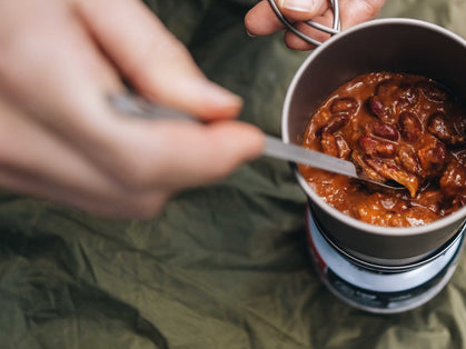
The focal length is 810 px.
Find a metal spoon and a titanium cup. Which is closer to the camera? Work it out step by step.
Metal spoon: at (270, 145), depth ≈ 32.1 cm
Titanium cup: at (416, 60), depth ≈ 41.6 cm
Depths: 32.1 < 41.6
Answer: metal spoon
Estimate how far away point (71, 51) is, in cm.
30.2
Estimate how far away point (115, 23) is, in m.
0.32
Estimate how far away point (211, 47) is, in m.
0.57
